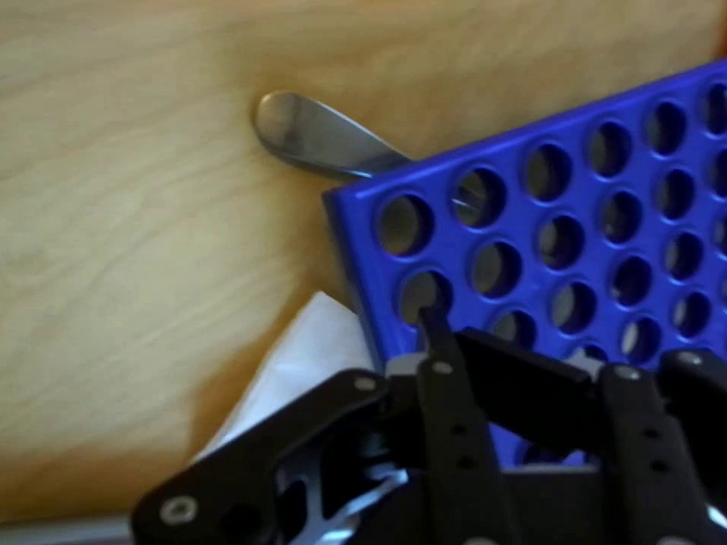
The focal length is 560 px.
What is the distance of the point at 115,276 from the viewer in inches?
8.44

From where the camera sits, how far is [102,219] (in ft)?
0.678

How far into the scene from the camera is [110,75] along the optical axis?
0.195m

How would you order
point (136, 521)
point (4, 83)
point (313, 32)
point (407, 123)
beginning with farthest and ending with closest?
point (407, 123), point (313, 32), point (4, 83), point (136, 521)

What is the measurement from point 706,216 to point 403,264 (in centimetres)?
16.9

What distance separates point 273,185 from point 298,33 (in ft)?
0.194

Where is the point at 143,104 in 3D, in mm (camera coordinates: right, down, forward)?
(-80, -61, 201)

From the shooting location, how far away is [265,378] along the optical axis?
0.245 metres

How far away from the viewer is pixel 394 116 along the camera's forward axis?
0.239m

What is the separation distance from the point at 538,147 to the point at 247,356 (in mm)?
154

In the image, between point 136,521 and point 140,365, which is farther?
point 140,365

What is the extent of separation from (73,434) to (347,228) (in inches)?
5.57

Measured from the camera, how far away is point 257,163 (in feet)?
0.729

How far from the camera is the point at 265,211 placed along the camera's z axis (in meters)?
0.229

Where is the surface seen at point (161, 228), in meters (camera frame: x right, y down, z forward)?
(-0.079, -0.017, 0.215)

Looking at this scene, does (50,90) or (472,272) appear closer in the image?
(50,90)

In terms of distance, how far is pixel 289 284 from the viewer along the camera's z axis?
9.53 inches

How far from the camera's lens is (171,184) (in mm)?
212

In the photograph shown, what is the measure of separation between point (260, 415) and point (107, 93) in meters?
0.145

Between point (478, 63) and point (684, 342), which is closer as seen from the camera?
point (478, 63)

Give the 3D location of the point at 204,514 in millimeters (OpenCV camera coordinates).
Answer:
(-24, 36, 83)

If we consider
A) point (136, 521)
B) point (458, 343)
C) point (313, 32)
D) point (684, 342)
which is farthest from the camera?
point (684, 342)

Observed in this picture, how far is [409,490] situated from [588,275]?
0.194 m
